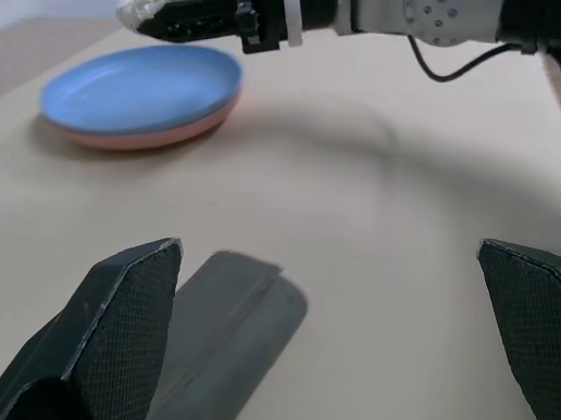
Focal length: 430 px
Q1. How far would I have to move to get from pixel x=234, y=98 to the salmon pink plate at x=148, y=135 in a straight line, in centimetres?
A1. Around 8.9 cm.

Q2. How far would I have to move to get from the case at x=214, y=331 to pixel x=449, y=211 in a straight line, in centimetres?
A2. Around 17.9 cm.

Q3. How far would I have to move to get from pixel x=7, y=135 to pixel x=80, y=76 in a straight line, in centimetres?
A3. Around 10.9 cm.

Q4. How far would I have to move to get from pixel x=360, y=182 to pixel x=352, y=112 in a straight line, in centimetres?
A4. Around 11.2 cm.

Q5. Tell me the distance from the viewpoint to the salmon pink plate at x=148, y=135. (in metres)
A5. Around 0.369 m.

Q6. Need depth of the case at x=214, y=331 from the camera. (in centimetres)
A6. Around 22.7 cm.

